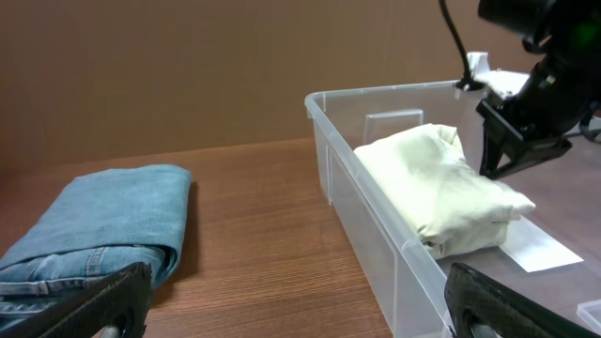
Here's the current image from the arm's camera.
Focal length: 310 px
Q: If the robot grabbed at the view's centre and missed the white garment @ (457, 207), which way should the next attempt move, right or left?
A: right
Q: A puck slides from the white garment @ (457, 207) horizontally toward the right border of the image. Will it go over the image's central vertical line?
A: no
